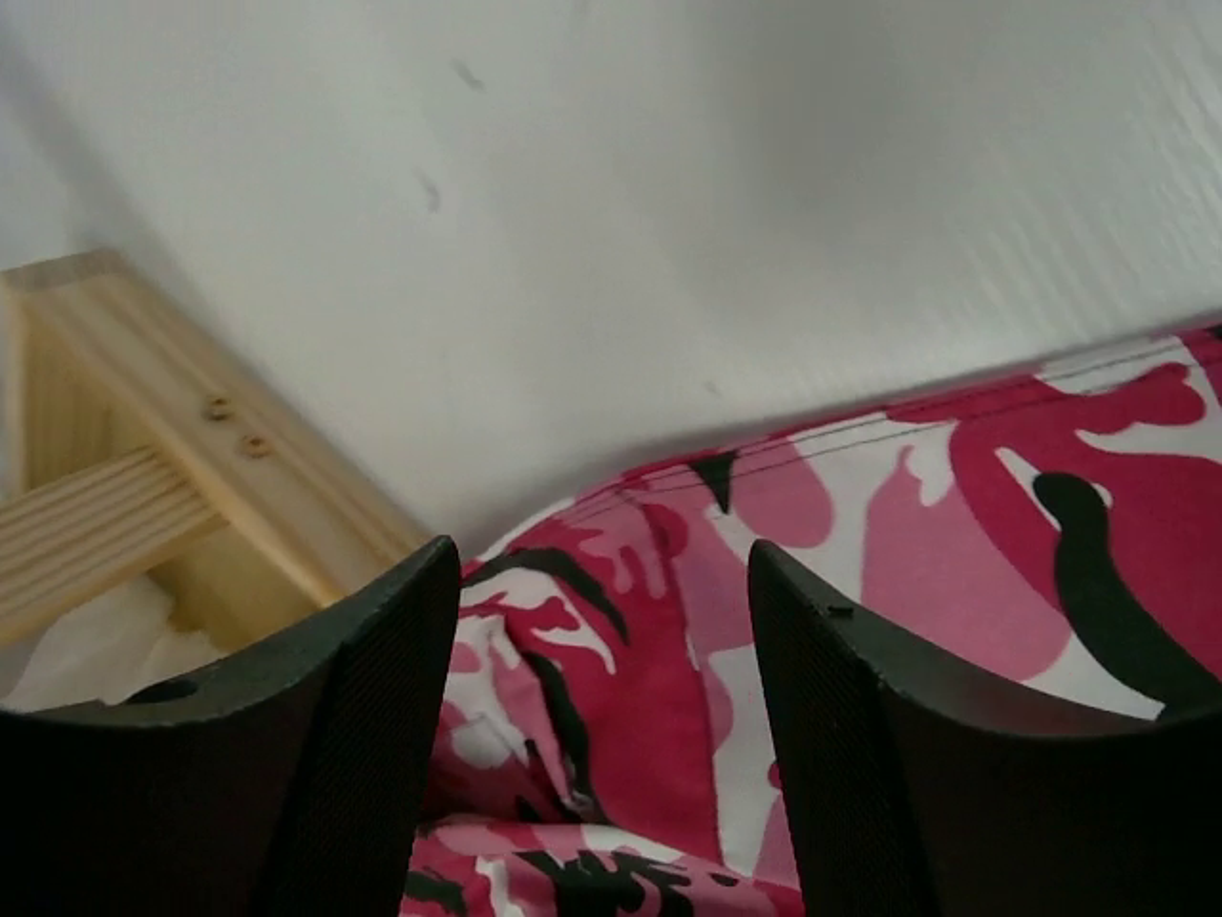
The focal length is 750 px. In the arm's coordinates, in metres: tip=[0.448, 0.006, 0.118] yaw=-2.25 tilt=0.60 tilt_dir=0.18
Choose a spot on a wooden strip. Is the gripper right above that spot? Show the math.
Wooden strip: pixel (86, 533)
Spot straight below the gripper: (761, 371)
Offset right in the image ~ -0.230 m
Offset up in the image ~ -0.076 m
Image right, in the arm's axes = (cos(yaw), sin(yaw)) = (cos(-2.25), sin(-2.25)) = (-0.628, -0.778)
Image up, in the arm's axes = (-sin(yaw), cos(yaw)) = (0.778, -0.628)
Move = offset right * image right + offset up * image up = -0.230 * (-0.628, -0.778) + (-0.076) * (0.778, -0.628) = (0.085, 0.227) m
Goal = tip + move = (0.448, 0.006) + (0.085, 0.227) = (0.533, 0.233) m
Distance to move = sqrt(0.085**2 + 0.227**2) = 0.242 m
Lined up (within 0.02 m)? 0.242 >= 0.02, so no
